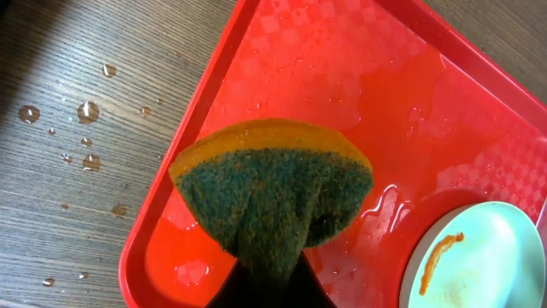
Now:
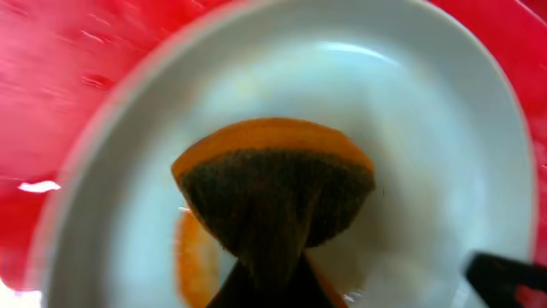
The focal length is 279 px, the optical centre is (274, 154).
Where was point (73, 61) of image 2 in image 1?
[301, 90]
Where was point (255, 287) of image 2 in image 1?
on the gripper
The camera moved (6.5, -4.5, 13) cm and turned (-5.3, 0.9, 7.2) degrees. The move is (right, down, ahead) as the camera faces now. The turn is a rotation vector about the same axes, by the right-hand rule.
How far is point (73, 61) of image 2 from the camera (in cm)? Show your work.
Match in image 1: (301, 90)
Lens distortion: small
Without the rotation = (301, 90) rotated by (5.3, -0.9, -7.2) degrees = (287, 60)
Disparity in x = 287 - 73 = 214 px
Pixels from centre = 287 - 274 = 13 px
Depth = (focal length · move right - pixels from centre · move ahead) / disparity = (279 · 6.5 - 13 · 13) / 214 = (1813.5 - 169) / 214 = 1644.5 / 214 = 7.7 cm
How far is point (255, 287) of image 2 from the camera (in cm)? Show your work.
Match in image 1: it moves with the camera, so can't triangulate
Depth by eye ≈ 6.4 cm
